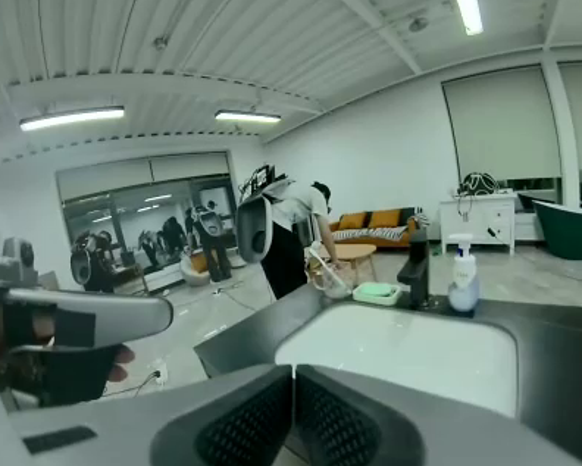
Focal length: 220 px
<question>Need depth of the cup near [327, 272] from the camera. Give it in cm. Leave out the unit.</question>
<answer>65</answer>
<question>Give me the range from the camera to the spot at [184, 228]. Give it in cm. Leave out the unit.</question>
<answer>442</answer>
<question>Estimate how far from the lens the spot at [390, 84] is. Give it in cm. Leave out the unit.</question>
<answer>307</answer>
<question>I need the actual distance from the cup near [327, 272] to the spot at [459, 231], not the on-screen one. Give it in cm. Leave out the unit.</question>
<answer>288</answer>
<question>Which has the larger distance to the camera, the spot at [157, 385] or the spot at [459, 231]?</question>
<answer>spot at [459, 231]</answer>
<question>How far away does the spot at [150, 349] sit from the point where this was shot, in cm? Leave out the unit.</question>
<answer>179</answer>
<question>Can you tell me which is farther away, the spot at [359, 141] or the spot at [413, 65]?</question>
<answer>spot at [359, 141]</answer>
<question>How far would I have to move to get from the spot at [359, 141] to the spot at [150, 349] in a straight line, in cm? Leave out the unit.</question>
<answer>438</answer>
